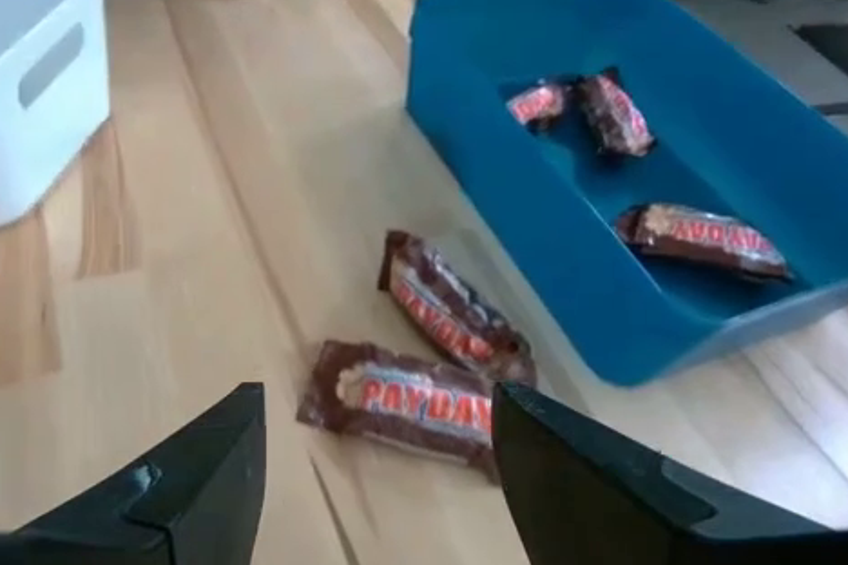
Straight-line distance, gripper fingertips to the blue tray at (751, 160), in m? approx 0.370 m
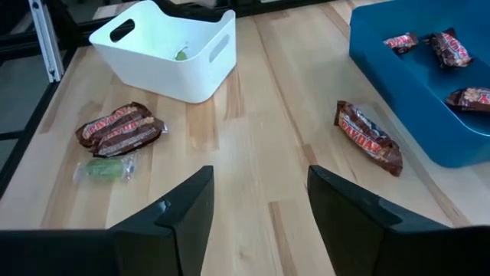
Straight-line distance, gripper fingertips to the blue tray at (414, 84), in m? approx 0.245 m
